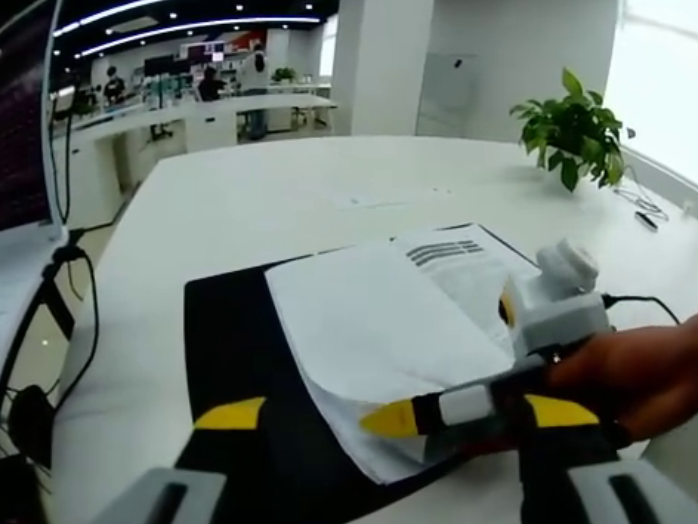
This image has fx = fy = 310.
(1) 770 millimeters: is the page seen at (377, 329) farther than that from the camera? Write 1 for yes and 0 for no.
Solution: 0
(2) Which is closer: point (423, 367), point (331, 175)?
Solution: point (423, 367)
(3) How much extra depth does point (132, 293) have over point (389, 452) (mm)?
Solution: 142
(4) Between point (299, 181) and the page seen at (377, 329), what's the distance (mm)?
Solution: 464
(5) What's the camera depth reading for point (206, 222) (mm)?
Solution: 512
(6) is point (476, 311) behind point (299, 181) depth-wise
Write 1 for yes and 0 for no.
Solution: 0
(7) So how far is point (476, 311) from point (206, 222) (mm)?
Solution: 457
(8) Can you measure point (331, 175) to point (389, 452) (mm)?
Solution: 621
